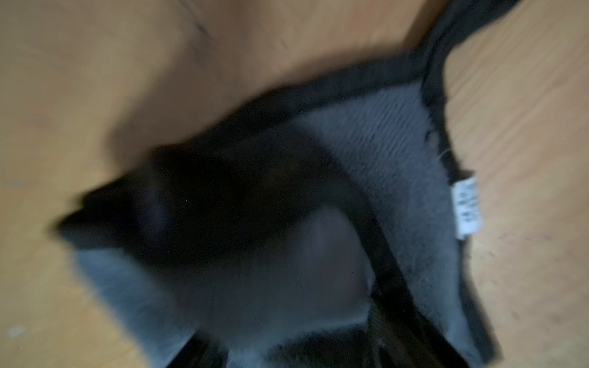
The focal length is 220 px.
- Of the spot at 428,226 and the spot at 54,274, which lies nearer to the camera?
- the spot at 428,226
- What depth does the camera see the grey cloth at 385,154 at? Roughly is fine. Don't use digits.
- nine centimetres
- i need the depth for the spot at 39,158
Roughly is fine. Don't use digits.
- twelve centimetres
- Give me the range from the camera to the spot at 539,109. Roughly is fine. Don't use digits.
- eight centimetres
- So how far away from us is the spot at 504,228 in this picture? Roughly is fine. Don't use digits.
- nine centimetres
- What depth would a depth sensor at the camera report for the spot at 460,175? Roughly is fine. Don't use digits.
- nine centimetres
